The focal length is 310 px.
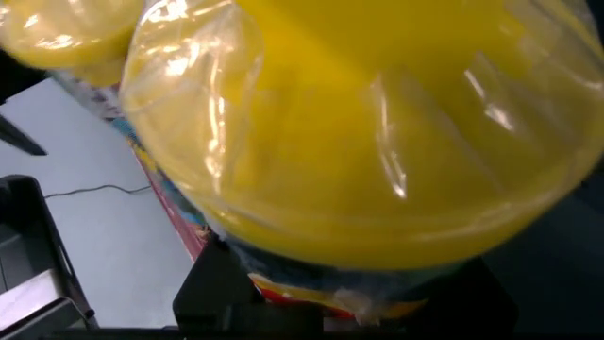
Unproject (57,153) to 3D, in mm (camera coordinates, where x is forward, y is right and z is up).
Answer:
(1547, -1202, 81)

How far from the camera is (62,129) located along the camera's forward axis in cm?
162.4

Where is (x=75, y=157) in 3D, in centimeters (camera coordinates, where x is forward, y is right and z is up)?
(151.6, -109.1, 6.1)

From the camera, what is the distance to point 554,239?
0.814 ft

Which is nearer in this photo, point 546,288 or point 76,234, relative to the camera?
point 546,288

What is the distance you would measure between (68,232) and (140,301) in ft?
1.596

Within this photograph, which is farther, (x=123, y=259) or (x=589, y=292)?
(x=123, y=259)

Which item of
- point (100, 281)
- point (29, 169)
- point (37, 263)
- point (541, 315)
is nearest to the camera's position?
point (541, 315)

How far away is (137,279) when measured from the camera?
1.162m

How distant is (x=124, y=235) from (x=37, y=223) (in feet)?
2.844

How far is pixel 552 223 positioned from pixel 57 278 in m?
0.584

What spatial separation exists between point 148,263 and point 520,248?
1238 millimetres

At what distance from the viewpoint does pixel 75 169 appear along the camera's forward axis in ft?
4.851

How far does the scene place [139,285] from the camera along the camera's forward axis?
115.0cm

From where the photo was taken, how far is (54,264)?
442 millimetres

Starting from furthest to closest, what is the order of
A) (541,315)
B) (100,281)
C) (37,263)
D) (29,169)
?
(29,169) → (100,281) → (37,263) → (541,315)

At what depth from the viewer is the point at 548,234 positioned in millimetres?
250

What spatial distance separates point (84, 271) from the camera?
1206 mm

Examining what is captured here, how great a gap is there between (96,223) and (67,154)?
0.471 m

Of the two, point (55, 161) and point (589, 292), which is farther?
point (55, 161)

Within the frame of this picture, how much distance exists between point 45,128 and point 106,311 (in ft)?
3.633

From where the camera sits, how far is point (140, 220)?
128.4 centimetres

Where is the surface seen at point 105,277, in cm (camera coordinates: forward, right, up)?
(118.6, -73.8, -41.2)
